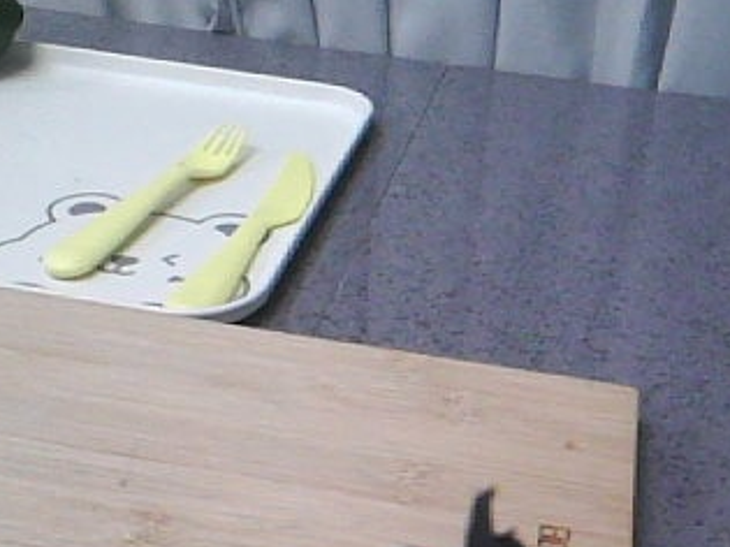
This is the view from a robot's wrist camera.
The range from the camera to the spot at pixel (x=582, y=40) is 74.6 cm.
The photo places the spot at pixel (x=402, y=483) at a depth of 36.2 cm.
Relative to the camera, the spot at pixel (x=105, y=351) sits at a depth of 42.1 cm.
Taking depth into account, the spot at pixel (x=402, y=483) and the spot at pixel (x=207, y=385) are 8.4 cm apart.
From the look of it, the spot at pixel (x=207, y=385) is 40.5 cm from the camera.
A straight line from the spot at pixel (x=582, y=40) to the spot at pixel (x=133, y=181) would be 32.6 cm long.
